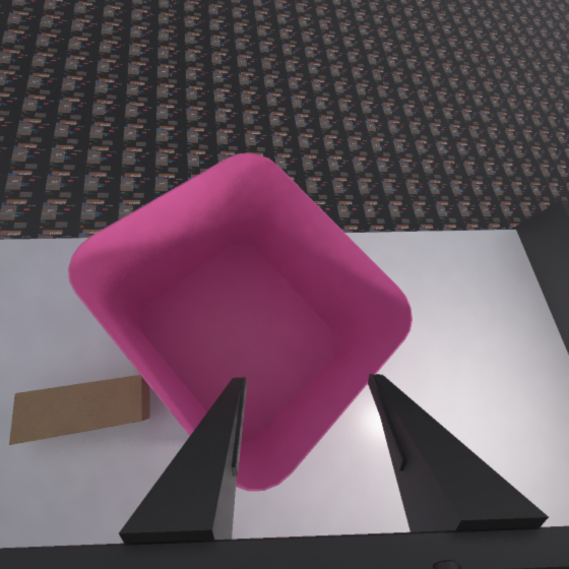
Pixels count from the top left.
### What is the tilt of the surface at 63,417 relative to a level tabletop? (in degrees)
0

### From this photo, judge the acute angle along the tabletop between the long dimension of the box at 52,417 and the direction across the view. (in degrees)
9

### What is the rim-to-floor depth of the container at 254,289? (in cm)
31.6

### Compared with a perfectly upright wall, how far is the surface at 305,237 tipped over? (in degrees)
0

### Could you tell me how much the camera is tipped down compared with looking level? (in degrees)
68

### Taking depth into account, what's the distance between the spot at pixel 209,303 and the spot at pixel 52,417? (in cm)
35.3

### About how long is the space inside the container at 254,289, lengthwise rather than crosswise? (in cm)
38.4

